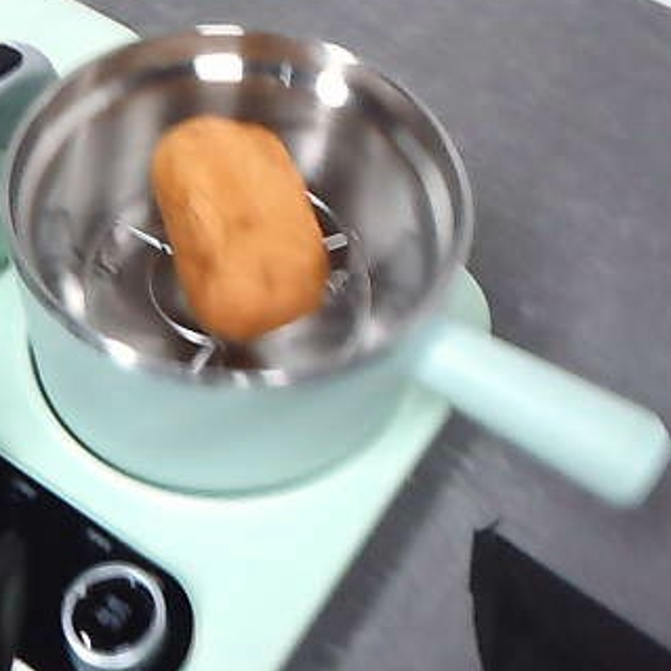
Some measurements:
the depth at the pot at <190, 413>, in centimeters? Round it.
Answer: 29cm.
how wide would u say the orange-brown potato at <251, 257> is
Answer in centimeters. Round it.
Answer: 5cm.
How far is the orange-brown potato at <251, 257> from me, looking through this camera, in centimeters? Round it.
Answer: 31cm.
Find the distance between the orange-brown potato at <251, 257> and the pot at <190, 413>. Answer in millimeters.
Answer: 55mm.
